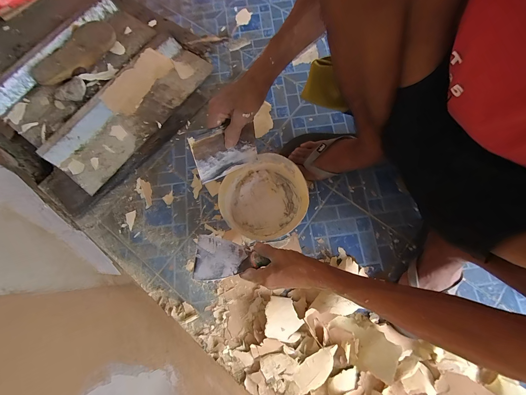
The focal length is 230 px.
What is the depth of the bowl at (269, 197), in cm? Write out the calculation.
Opposite edges: (217, 198), (309, 198)
True size across the line of sight ≈ 20.5 cm
Size in the image = 309 - 217 = 92 px
Depth = focal length × true size / size in the image = 230 × 20.5 / 92 = 51.2 cm
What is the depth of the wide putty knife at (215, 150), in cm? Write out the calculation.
Opposite edges: (193, 158), (255, 138)
True size across the line of sight ≈ 11.2 cm
Size in the image = √((255 - 193)² + (158 - 138)²) = 65 px
Depth = focal length × true size / size in the image = 230 × 11.2 / 65 = 39.6 cm
